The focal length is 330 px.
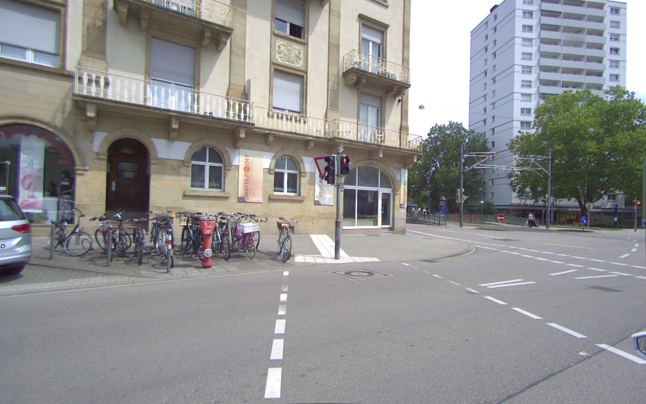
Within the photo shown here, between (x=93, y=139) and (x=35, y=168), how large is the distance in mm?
1943

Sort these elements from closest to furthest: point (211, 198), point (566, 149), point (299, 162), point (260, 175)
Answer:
point (211, 198)
point (260, 175)
point (299, 162)
point (566, 149)

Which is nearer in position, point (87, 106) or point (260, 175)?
point (87, 106)

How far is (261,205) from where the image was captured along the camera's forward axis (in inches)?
590

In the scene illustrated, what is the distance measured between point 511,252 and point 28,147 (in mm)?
17219

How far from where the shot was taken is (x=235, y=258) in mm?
9234

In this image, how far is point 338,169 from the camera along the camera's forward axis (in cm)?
973

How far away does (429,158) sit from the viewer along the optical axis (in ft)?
256

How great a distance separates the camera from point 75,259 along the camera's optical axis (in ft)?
26.4

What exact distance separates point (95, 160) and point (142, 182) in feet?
10.6

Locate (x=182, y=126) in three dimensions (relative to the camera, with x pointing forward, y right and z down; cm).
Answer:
(1315, -569, -298)

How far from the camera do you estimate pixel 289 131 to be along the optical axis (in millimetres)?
15233

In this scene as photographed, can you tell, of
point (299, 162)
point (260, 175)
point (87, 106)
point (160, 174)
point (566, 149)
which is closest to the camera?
point (87, 106)

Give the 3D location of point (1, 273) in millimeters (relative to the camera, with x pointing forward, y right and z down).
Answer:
(6648, -6502, 1330)

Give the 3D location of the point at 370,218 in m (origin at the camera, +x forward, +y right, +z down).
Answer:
(18.88, 2.55, 0.76)

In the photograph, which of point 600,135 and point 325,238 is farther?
point 600,135

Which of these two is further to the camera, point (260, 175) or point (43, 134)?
point (260, 175)

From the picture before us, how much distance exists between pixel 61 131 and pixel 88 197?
226cm

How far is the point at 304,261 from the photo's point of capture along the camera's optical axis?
9176mm

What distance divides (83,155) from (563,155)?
205 ft

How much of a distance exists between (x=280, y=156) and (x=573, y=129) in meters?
50.0

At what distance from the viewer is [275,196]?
1530cm

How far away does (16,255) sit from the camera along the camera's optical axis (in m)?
6.16
